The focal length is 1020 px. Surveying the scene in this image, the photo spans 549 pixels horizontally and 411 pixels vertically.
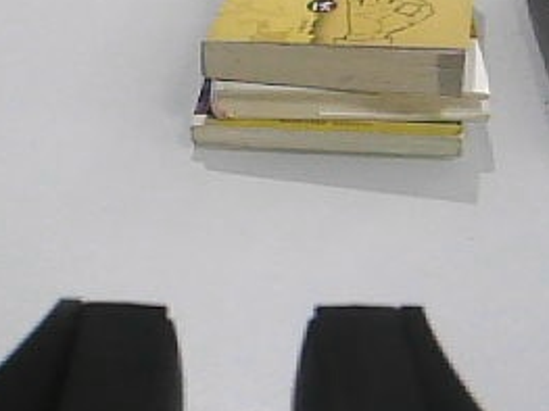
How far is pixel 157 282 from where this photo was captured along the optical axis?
497mm

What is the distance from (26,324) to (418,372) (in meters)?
0.40

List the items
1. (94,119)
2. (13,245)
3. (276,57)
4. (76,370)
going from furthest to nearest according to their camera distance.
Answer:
1. (94,119)
2. (276,57)
3. (13,245)
4. (76,370)

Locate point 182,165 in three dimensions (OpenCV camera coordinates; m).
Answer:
(-0.052, -0.022, 0.572)

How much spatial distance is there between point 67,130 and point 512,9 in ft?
1.06

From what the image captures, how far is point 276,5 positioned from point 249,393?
0.24 metres

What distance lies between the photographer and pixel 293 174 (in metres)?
0.57

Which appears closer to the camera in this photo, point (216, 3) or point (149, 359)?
point (149, 359)

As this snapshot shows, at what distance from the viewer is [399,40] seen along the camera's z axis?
1.793 feet

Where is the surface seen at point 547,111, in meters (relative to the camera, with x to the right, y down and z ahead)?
(0.162, -0.056, 0.612)

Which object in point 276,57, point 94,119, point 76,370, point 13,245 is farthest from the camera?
point 94,119

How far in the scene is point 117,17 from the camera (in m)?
0.71

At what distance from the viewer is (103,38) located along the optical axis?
2.259 feet

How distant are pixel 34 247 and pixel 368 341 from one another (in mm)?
431

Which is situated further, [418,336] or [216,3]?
[216,3]

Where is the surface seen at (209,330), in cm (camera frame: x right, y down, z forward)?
(-3.0, 5.7, 47.2)

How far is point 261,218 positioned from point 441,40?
134 mm

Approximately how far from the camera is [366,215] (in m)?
0.54

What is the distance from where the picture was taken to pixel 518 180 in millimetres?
559

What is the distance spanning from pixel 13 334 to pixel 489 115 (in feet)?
0.92

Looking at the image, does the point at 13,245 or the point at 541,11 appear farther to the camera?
the point at 541,11

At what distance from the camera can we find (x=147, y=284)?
0.50 m

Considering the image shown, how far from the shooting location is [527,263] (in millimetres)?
506
